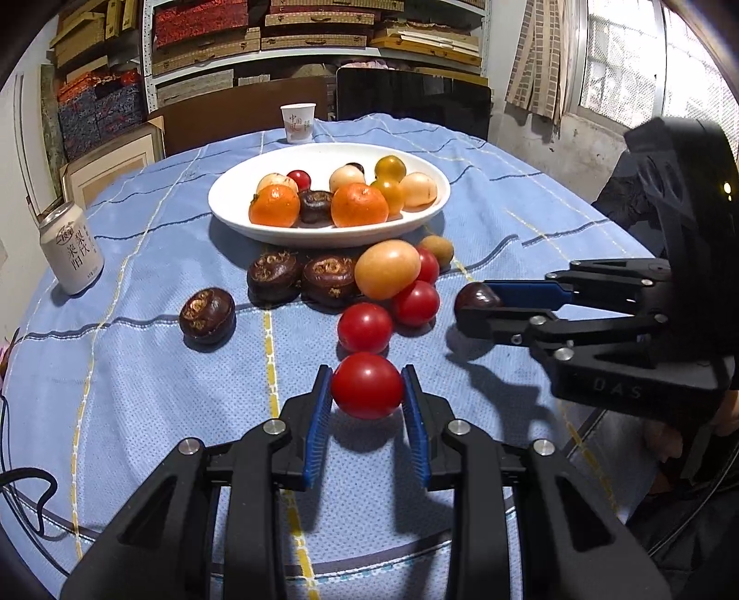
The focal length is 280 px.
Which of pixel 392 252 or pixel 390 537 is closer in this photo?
pixel 390 537

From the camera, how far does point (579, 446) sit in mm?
113

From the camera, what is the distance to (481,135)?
1486 millimetres

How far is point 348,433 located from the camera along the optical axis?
0.13 m

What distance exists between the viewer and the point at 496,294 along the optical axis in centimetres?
16.0

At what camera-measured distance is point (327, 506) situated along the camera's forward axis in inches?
4.02

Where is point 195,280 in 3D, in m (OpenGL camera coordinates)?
(-0.140, 0.019, -0.204)

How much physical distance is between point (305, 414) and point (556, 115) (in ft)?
5.63

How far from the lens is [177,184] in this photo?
37.0 cm

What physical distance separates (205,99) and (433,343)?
1455 millimetres

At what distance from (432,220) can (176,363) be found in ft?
0.87

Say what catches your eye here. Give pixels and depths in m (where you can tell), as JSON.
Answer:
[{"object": "red tomato", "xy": [367, 386], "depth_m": 0.105}, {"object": "white oval plate", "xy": [231, 210]}]

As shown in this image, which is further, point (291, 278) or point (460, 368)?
point (291, 278)

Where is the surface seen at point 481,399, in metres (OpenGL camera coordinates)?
(0.064, -0.053, -0.143)

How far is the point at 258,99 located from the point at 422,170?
1.21 metres

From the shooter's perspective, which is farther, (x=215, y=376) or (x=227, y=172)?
(x=227, y=172)

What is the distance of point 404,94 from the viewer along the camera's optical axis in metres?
1.17

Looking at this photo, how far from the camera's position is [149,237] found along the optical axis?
0.835 ft
